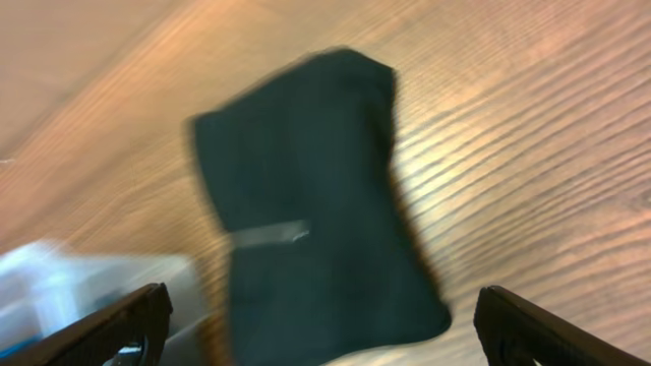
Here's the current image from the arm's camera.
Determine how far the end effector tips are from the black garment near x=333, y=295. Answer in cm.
13.5 centimeters

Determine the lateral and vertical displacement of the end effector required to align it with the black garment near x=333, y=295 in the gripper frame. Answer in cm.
right by 0.7 centimeters; down by 9.1 centimeters

